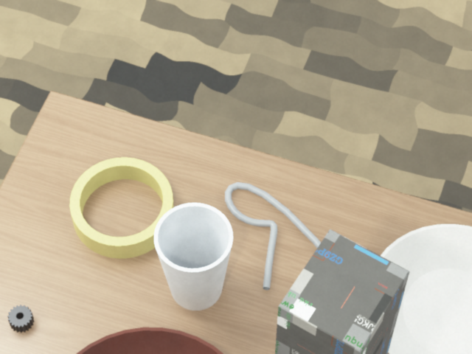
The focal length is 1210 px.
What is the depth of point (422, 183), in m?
2.094
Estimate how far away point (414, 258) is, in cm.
108.2
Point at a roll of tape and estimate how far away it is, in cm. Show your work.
Pixel: (103, 177)
Opposite edges: (97, 252), (141, 160)
Size in the image = sqrt((141 - 97)^2 + (252 - 160)^2) = 102 px
Actual size: about 9.7 cm
Distance from the camera = focal length * actual size / size in the image = 1210 * 9.7 / 102 = 115.1 cm
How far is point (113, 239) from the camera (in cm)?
107.8
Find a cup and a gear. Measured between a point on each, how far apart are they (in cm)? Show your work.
Cup: at (194, 248), depth: about 106.6 cm
Gear: at (22, 315), depth: about 105.8 cm
Offset in the image plane: about 16.1 cm
Depth offset = 106.6 - 105.8 = 0.8 cm
Straight-line distance = sqrt(offset in the image plane^2 + depth offset^2) = sqrt(16.1^2 + 0.8^2) = 16.1 cm
